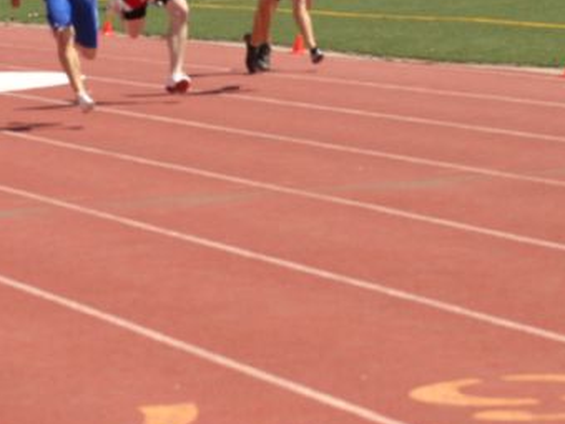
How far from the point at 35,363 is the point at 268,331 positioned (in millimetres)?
1018

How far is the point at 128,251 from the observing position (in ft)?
39.7

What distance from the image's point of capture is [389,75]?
20835 mm

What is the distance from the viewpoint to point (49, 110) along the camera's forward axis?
19101mm

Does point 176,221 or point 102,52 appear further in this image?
point 102,52

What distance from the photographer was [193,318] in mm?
10294

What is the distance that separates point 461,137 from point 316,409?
8000mm

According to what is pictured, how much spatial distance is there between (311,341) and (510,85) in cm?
996

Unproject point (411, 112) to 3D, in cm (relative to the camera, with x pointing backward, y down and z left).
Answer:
(-1801, -74, -95)

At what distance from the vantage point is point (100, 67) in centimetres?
2290

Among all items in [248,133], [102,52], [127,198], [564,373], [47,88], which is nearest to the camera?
[564,373]

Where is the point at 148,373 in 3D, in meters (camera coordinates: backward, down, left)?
(-9.20, 0.61, 0.50)

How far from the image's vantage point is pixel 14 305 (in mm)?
10786

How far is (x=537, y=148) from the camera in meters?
15.5

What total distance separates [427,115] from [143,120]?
2105mm

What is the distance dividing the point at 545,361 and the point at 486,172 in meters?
5.45

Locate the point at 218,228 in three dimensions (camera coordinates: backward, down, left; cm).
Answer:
(-1274, 9, 33)

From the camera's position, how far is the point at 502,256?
11558mm

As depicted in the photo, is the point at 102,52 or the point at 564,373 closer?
the point at 564,373

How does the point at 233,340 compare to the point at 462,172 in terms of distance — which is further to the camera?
the point at 462,172

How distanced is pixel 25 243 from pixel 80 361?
122 inches

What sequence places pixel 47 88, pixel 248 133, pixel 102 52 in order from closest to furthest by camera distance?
pixel 248 133, pixel 47 88, pixel 102 52

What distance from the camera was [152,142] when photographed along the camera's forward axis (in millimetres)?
16660
